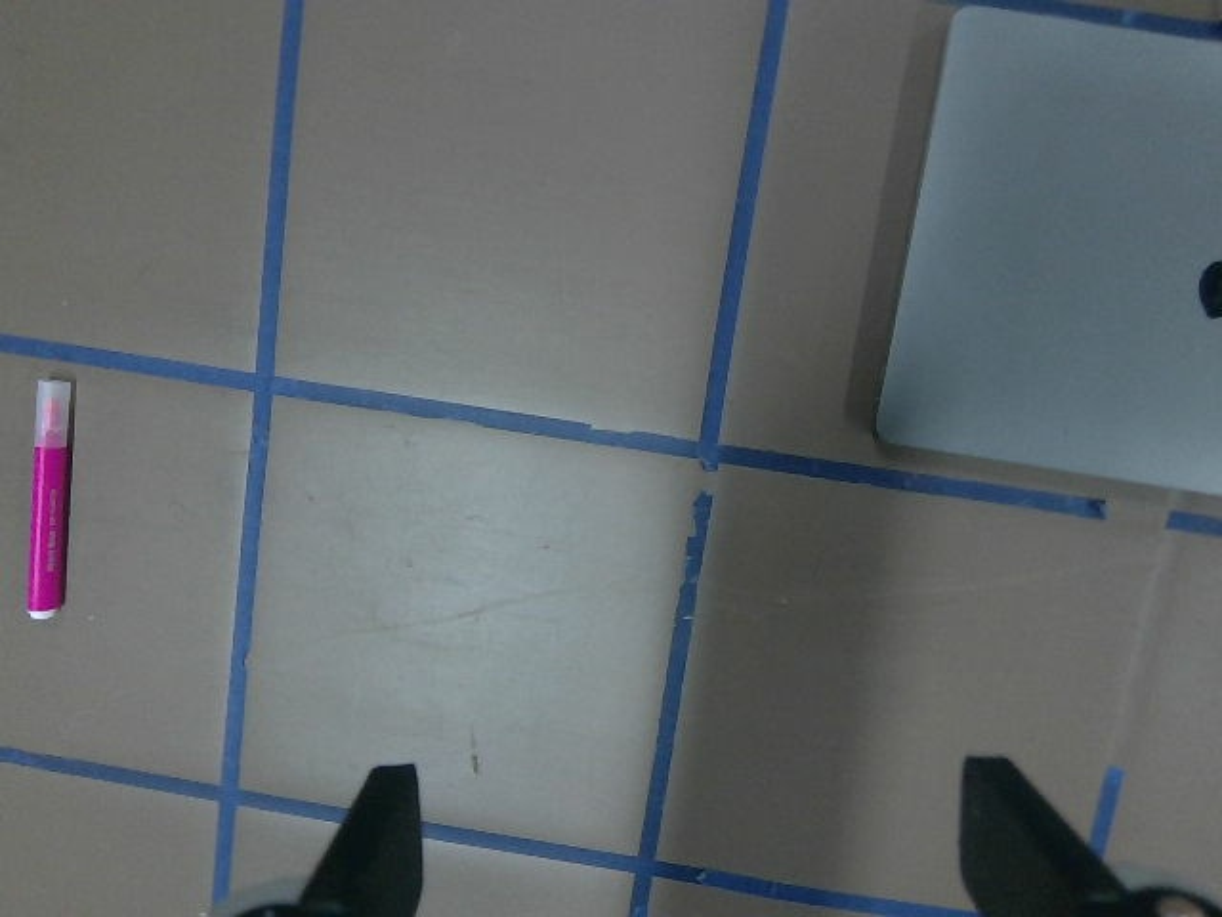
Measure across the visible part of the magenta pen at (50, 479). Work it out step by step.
Real span ~ 13.3 cm
Endpoints: (44, 618), (55, 381)
Apparent span = sqrt((55 - 44)**2 + (618 - 381)**2) = 237 px
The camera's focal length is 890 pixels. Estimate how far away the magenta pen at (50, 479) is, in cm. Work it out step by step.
Distance from the camera = focal length * real span / apparent span = 890 * 13.3 / 237 = 49.9 cm
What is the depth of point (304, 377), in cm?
47.7
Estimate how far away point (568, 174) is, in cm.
45.5
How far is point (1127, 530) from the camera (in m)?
0.462
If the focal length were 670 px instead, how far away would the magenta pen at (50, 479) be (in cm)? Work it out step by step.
Distance from the camera = focal length * real span / apparent span = 670 * 13.3 / 237 = 37.6 cm
